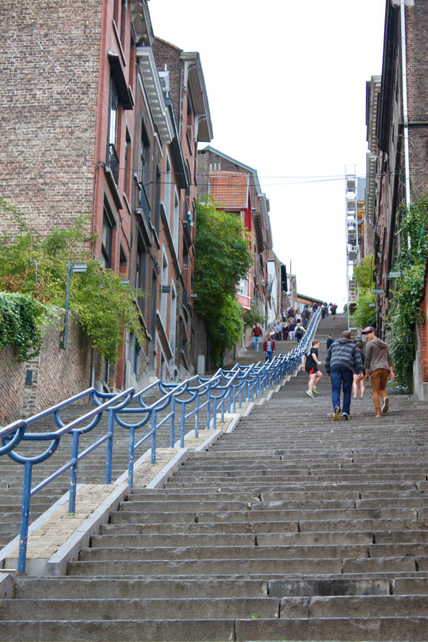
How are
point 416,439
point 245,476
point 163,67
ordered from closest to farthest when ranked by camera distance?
1. point 245,476
2. point 416,439
3. point 163,67

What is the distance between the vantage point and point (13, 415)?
47.9 ft

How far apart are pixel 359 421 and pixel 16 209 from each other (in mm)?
11103

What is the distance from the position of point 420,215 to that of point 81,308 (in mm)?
13000

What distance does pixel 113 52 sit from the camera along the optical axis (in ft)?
71.8

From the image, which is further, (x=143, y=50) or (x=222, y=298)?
(x=222, y=298)

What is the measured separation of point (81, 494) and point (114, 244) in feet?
49.5

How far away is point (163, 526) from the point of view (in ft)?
21.5

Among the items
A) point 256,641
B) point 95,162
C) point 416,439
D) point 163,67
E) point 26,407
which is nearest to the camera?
point 256,641

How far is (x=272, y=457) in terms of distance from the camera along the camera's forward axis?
1009 cm

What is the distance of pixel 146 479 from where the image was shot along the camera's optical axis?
8.45m

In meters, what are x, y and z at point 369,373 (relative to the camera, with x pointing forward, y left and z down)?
(14.64, -2.81, 0.96)

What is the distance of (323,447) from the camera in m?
10.9

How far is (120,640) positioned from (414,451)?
6.51 metres

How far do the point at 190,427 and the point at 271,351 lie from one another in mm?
19865

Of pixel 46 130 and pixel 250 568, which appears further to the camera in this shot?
pixel 46 130

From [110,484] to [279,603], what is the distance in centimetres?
337

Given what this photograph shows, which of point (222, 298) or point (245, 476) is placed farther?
point (222, 298)

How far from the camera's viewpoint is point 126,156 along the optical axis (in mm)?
24391

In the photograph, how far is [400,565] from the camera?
5.51 meters

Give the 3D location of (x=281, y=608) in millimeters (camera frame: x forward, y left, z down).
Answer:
(4777, -400, 1698)

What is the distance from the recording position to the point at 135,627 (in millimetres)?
4578

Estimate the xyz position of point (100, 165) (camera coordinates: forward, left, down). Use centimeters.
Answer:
(2066, 290, -396)
